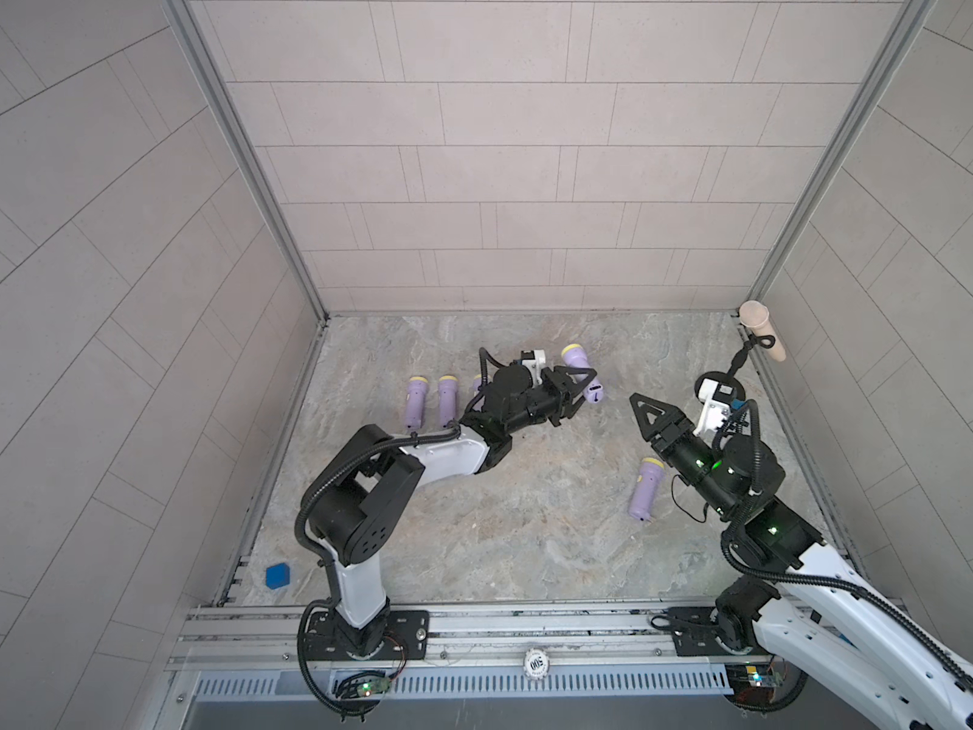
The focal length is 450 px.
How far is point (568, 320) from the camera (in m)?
1.20
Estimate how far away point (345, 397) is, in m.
1.03
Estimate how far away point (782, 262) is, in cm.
108.9
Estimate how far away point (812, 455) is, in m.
0.99
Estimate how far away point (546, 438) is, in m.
0.97
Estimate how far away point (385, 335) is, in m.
1.15
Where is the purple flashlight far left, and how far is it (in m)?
(418, 384), 1.004 m
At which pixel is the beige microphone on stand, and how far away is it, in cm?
(754, 314), 82.3 cm
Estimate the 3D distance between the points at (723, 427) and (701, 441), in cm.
3.9
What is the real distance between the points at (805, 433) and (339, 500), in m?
1.01
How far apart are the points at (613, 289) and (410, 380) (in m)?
0.58
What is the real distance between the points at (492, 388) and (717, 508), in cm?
34.9
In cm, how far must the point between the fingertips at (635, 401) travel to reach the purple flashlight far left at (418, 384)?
50.2
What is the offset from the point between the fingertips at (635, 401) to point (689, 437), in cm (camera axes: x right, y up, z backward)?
5.7, -4.2, 7.7
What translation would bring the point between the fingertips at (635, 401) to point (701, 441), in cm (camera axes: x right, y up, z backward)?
7.4, -4.8, 7.5
